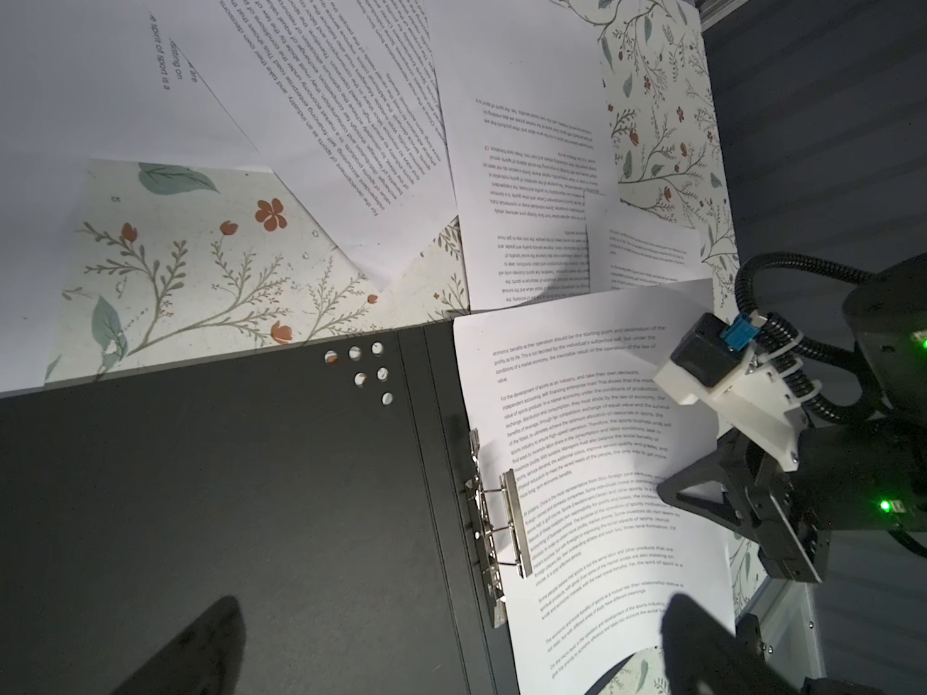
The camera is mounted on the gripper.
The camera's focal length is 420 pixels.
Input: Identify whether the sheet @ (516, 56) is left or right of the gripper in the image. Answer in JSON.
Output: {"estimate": "right"}
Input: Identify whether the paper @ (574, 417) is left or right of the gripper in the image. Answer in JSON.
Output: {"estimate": "right"}
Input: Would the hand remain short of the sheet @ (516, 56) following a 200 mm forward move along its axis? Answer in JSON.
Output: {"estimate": true}
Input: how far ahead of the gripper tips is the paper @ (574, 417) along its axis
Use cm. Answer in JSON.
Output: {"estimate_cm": 24.5}
